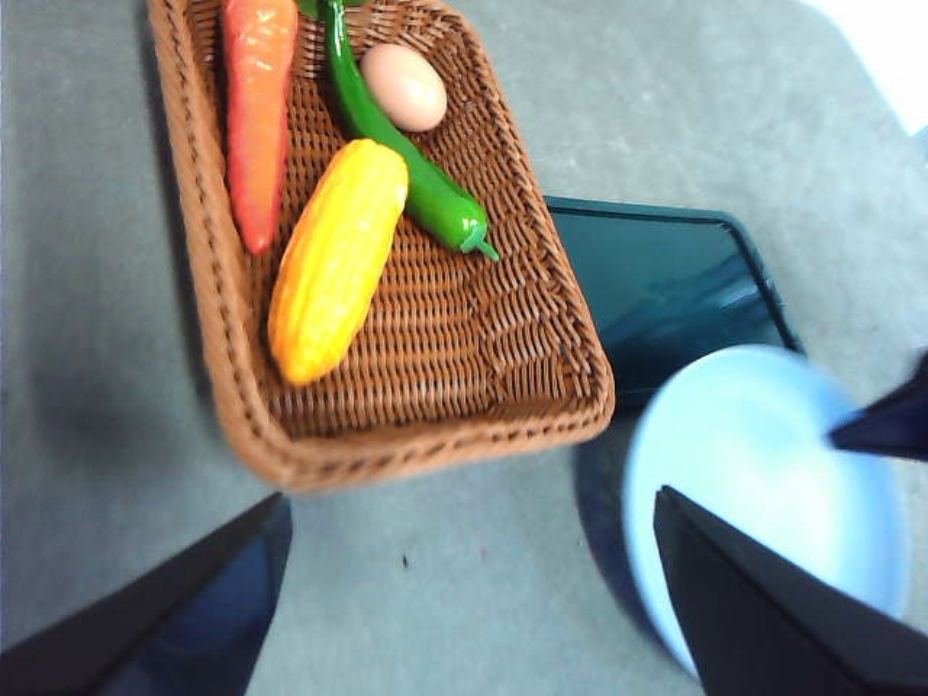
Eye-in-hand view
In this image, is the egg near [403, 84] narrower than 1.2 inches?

No.

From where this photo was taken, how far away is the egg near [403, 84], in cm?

Its depth is about 40 centimetres.

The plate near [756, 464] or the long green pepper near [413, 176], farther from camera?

The plate, it's more distant.

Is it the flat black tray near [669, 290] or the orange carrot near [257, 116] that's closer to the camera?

The nearer one is the orange carrot.

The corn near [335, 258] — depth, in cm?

It's roughly 31 centimetres from the lens.

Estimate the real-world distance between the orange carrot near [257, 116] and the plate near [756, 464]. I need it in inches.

My estimate is 15 inches.

